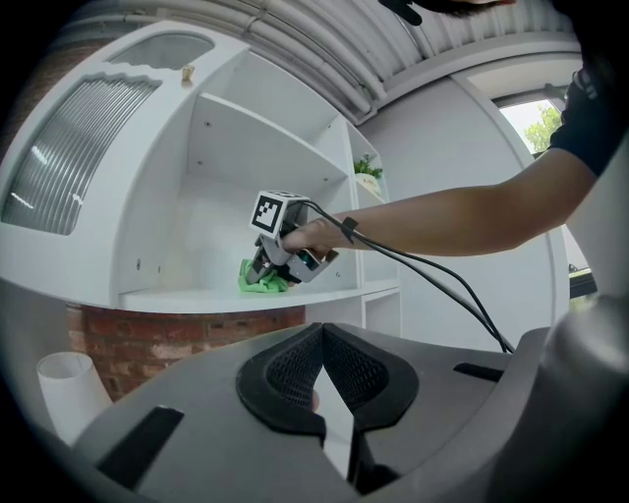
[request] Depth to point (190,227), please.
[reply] approx. 30.6cm
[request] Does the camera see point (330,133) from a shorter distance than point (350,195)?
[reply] nope
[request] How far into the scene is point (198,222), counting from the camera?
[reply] approx. 32.0cm
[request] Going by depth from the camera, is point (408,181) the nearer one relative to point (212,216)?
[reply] nope
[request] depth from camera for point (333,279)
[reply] approx. 38.7cm
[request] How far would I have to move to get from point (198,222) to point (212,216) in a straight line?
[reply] approx. 4.2cm
